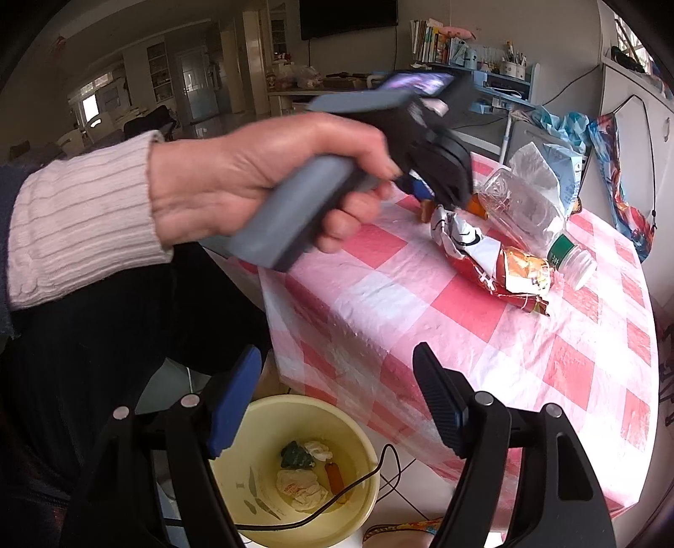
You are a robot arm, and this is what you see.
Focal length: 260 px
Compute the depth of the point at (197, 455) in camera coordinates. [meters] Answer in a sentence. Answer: The range from the camera to the point at (197, 455) is 0.049 meters.
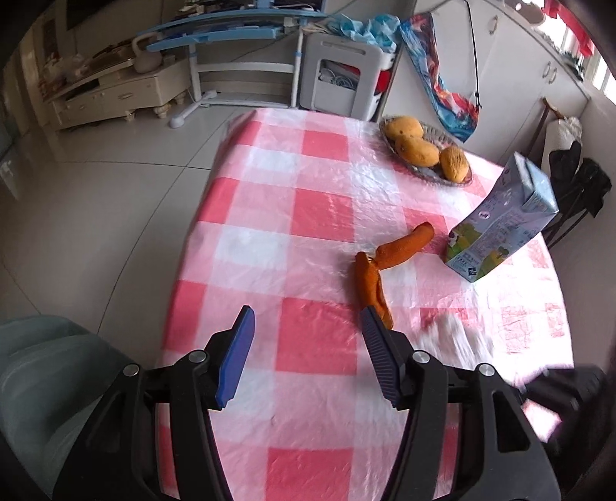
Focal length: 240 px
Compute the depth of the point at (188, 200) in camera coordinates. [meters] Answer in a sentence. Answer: The range from the camera to the point at (188, 200) is 0.737 meters.
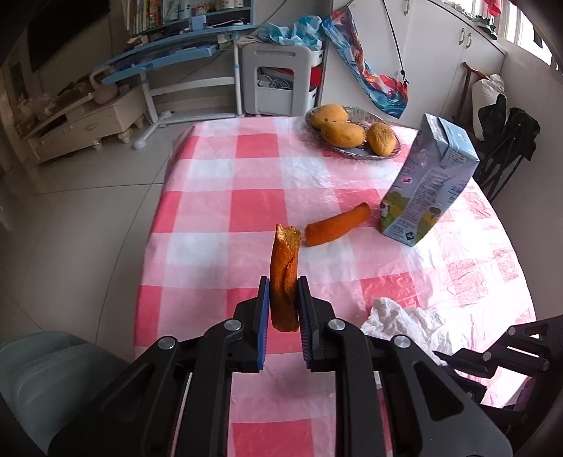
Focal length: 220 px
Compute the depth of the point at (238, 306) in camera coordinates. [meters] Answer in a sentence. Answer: The range from the camera to the point at (238, 306) is 0.096 meters.
